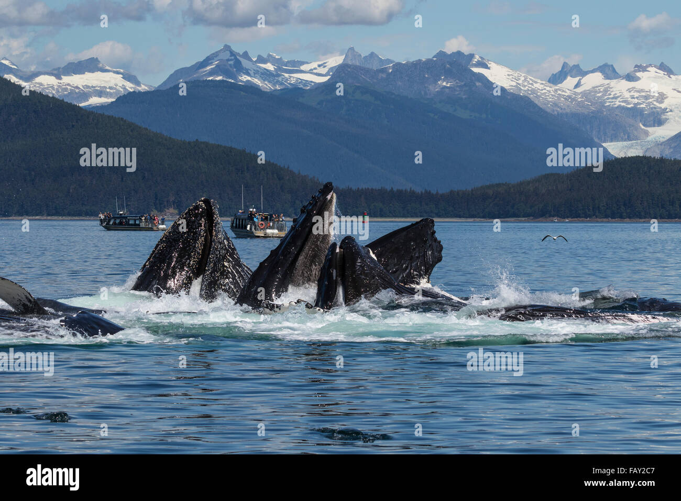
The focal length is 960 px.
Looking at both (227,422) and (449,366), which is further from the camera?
(449,366)

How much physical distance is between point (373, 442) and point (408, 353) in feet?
24.2

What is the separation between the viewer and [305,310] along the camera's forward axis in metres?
20.4

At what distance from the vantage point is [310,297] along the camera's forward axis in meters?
20.3

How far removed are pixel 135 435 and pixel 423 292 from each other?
10.4m

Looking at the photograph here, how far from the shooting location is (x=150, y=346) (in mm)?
19812

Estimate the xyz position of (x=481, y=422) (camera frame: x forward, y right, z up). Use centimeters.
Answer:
(1315, 194, -237)

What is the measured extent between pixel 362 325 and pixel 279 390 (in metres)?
5.67

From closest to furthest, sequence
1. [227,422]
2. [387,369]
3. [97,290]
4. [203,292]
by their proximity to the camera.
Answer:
[227,422] < [387,369] < [203,292] < [97,290]

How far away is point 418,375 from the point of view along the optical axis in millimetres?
16750

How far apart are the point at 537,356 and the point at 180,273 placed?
7625 mm

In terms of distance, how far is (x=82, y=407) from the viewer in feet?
45.8

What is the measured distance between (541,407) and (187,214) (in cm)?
882

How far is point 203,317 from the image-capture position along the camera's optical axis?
21484 millimetres

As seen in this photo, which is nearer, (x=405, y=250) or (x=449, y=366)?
(x=449, y=366)

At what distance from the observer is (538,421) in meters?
13.3

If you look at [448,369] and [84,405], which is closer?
[84,405]

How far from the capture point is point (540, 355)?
19062 mm

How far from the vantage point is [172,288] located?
67.7 feet

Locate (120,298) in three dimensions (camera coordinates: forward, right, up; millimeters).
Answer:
(24531, -5654, -1244)

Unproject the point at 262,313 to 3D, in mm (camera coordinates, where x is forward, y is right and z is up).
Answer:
(20594, -1676, -1360)

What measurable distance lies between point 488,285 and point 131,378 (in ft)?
103
